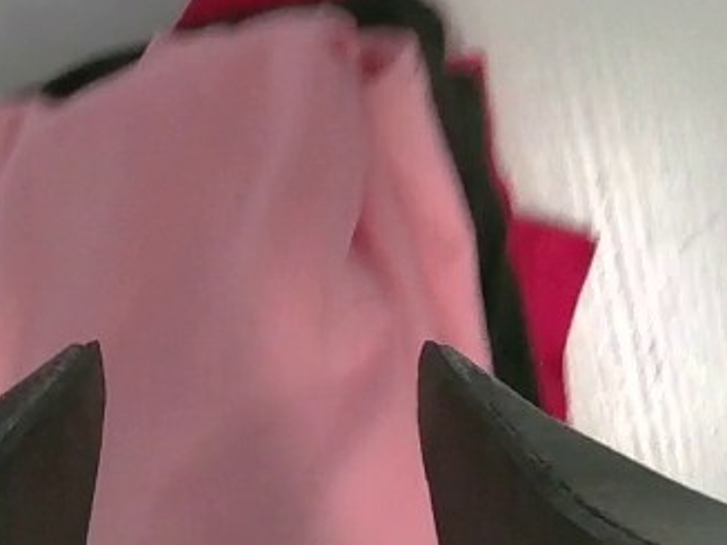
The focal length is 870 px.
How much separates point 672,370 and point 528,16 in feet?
0.421

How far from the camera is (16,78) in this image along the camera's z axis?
0.290m

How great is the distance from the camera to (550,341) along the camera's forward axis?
0.297 m

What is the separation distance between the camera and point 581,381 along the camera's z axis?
1.009 feet

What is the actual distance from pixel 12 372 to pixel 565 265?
17.7 centimetres

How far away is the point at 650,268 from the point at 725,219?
0.091ft

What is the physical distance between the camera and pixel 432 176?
0.234 m

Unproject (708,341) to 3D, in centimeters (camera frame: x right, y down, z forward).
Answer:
(11.4, 2.3, 30.2)

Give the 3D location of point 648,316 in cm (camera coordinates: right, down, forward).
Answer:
(9.4, 1.5, 30.1)

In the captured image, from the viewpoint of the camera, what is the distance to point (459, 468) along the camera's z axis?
0.118 metres

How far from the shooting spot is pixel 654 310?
300 millimetres

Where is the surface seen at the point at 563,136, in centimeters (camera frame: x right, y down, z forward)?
(6.4, -4.4, 28.8)

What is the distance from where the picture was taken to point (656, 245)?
295mm

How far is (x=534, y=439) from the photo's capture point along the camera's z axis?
100 mm

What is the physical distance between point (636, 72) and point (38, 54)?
199 millimetres

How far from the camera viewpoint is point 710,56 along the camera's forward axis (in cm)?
28.0
